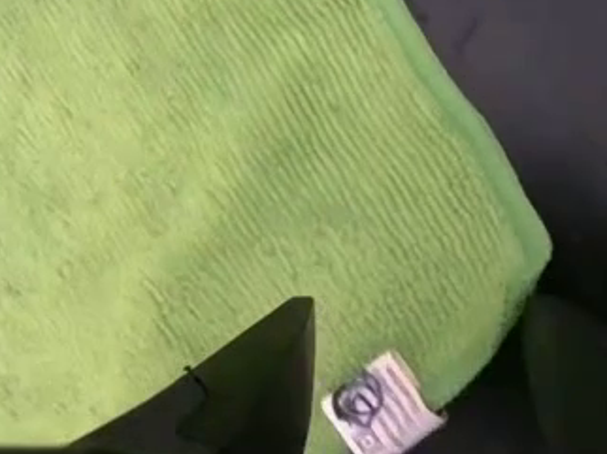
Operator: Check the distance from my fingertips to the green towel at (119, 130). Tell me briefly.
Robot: Approximately 9 cm.
